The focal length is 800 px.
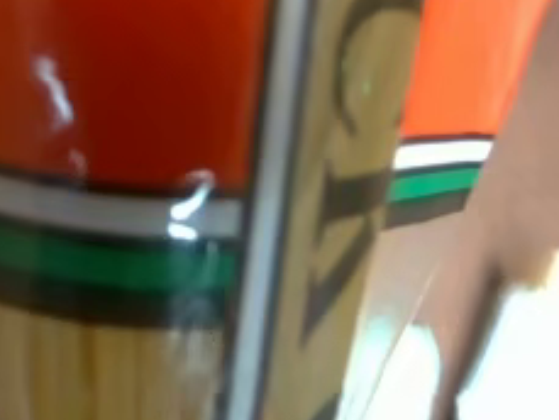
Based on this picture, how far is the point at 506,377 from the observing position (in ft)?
1.648

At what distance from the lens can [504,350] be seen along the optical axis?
50.7cm

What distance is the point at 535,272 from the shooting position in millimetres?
564

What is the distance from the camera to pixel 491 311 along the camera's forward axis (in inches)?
21.59

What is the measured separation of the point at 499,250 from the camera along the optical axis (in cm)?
55.8

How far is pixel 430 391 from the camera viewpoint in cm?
52.4
